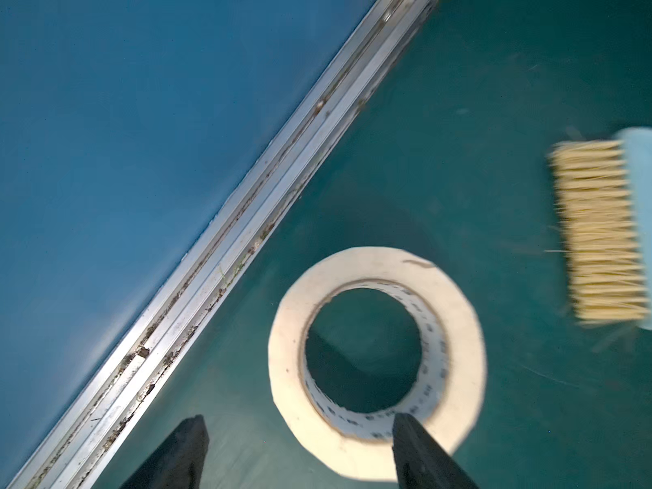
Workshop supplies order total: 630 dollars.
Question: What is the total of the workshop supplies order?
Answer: 630 dollars

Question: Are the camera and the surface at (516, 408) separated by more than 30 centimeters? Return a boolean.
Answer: False

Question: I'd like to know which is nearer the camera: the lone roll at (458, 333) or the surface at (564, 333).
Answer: The lone roll at (458, 333).

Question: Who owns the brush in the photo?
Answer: Can't tell from the photo.

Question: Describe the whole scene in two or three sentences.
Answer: A roll of pale tape lies on a dark green surface, with a brush with yellowish bristles at the right edge. A grooved metal rail runs diagonally across the view, with a smooth blue area on its far side. Two dark gripper fingers reach in from the bottom.

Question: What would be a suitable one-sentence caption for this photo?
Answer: A gripper reaches toward a roll of tape on a green surface beside a metal rail.

